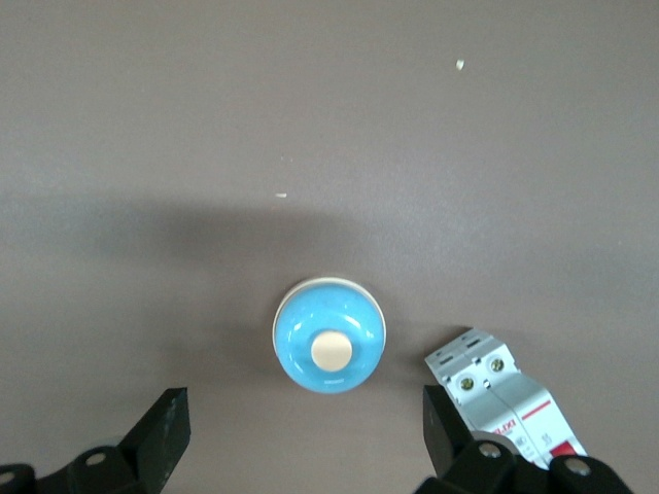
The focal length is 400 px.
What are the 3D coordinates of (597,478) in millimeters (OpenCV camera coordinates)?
(61, 53, 91)

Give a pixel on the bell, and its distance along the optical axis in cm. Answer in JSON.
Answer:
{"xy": [330, 334], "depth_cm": 19.3}

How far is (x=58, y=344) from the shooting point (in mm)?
226

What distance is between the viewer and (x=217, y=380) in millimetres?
231

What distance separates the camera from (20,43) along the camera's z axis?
0.219 meters

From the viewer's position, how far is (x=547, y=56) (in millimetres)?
229

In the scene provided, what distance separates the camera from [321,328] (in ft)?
0.641

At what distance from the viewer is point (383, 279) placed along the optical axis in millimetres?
232

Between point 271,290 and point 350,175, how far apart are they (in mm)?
80

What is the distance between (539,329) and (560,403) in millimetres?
48

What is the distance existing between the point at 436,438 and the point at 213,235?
15.7 centimetres

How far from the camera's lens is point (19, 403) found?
0.742ft

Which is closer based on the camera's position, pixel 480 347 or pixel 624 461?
pixel 480 347

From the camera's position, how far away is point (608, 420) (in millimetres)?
240

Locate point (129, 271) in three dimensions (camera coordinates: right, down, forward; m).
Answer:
(-0.116, 0.013, 0.226)

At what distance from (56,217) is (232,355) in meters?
0.127

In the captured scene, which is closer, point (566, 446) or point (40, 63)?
point (566, 446)

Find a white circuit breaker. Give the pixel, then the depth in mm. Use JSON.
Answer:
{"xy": [504, 395], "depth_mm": 184}

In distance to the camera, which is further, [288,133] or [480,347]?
[288,133]
